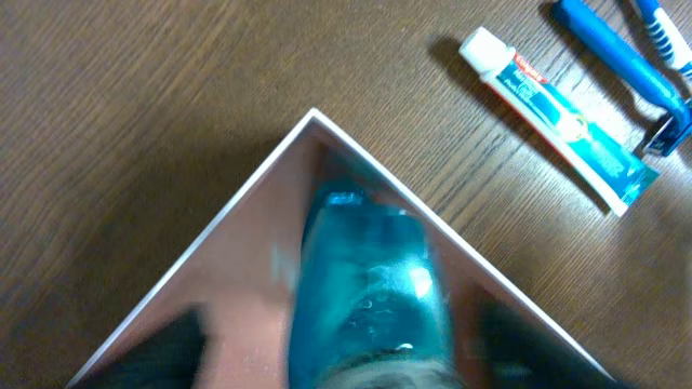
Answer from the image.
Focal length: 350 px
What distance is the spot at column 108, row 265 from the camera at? That's 19.8 centimeters.
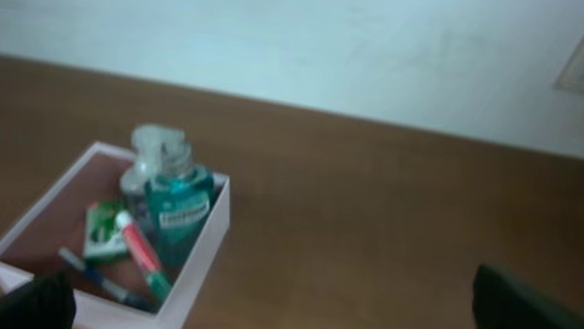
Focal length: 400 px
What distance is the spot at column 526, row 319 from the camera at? That's 8.0 centimeters.
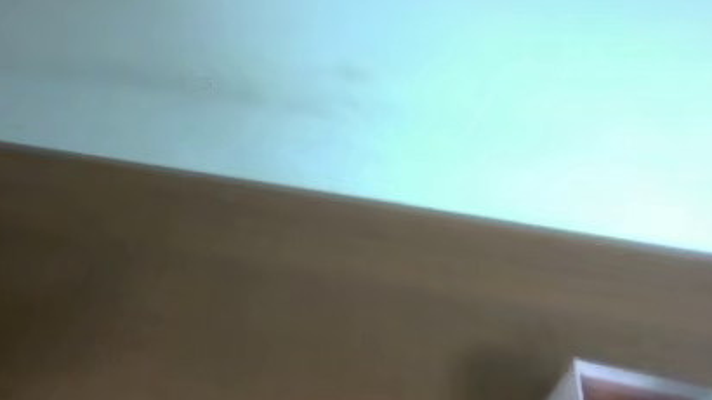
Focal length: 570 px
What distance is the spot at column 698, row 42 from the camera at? That's 60.4 centimeters.
